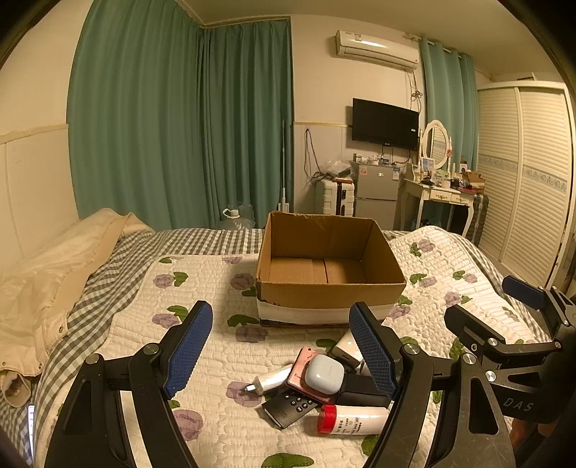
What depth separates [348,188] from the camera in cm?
173.9

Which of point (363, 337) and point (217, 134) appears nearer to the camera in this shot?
point (363, 337)

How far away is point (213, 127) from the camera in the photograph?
2.015m

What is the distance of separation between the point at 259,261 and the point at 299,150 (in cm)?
201.4

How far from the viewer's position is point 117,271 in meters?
0.420

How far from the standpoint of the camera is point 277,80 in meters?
1.789

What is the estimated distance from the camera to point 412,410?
45 millimetres

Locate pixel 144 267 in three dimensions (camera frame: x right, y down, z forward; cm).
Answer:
(-30.7, 4.7, 44.1)

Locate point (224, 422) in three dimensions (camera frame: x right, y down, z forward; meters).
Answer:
(-0.064, 0.205, 0.194)

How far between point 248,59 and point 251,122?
766mm

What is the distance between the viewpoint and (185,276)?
43.0 centimetres

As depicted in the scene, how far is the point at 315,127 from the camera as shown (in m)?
1.948

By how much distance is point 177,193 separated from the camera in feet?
5.425

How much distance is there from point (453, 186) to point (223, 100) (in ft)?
8.275

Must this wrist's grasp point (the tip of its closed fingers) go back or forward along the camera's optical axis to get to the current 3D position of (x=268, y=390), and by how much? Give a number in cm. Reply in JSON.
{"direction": "forward", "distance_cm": 10.5}

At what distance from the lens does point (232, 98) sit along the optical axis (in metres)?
1.898

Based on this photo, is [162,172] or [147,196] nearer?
[147,196]

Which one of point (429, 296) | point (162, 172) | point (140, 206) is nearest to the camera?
point (429, 296)

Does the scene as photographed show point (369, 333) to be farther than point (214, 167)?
No

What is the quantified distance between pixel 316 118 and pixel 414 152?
1104mm

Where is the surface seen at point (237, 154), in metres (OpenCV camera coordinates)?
(-0.434, -0.962, 2.143)

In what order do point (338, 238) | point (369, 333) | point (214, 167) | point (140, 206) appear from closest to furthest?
point (369, 333), point (338, 238), point (140, 206), point (214, 167)

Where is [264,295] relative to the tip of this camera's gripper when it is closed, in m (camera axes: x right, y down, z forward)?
(-0.020, 0.030, 0.166)

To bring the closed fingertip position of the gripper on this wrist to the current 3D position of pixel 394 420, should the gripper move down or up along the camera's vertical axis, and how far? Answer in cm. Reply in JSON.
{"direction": "down", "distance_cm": 1.6}

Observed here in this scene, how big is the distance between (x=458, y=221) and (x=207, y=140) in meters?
2.907

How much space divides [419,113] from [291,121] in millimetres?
1430

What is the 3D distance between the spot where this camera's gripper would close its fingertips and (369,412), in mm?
189
